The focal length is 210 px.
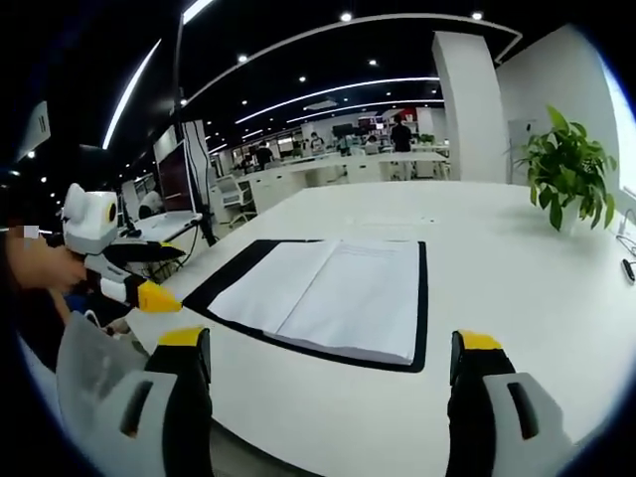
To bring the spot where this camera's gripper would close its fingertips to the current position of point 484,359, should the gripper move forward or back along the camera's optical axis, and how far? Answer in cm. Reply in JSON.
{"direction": "back", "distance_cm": 6.5}

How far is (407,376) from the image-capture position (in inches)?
7.51

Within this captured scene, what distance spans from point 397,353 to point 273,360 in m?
0.159

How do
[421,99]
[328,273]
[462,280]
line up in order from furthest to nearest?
[421,99] → [328,273] → [462,280]

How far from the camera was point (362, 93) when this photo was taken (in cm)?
507.6

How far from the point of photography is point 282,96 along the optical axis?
14.508 feet

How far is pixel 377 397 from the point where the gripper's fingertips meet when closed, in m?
0.124

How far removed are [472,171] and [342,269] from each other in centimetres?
267.6

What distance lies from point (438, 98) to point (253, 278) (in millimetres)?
7104

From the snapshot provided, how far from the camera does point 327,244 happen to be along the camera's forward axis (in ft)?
1.640

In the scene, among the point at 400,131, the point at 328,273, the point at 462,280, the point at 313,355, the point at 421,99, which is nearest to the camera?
the point at 313,355

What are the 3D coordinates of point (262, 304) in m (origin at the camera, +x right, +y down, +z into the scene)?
(-0.110, 0.105, 0.342)

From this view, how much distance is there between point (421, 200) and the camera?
0.723m

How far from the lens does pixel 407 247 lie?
42.1cm

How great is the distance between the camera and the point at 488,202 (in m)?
0.609

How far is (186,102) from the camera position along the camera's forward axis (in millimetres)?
2615

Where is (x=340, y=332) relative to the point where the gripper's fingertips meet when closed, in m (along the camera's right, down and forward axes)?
(0.014, 0.052, 0.129)

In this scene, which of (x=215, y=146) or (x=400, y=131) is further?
(x=215, y=146)

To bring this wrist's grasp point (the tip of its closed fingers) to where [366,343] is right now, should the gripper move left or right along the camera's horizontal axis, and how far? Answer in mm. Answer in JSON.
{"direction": "right", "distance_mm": 44}

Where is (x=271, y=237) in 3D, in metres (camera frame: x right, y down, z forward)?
(-0.171, -0.023, 0.642)

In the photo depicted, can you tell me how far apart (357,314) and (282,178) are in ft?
8.729

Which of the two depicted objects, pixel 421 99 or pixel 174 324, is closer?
pixel 174 324

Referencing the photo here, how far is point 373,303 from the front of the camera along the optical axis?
294 millimetres

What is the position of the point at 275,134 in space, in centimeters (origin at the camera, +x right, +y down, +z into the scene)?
(-151.9, -328.7, 555.5)

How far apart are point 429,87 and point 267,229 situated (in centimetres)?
674.0

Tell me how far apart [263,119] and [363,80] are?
10.198ft

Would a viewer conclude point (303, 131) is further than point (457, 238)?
Yes
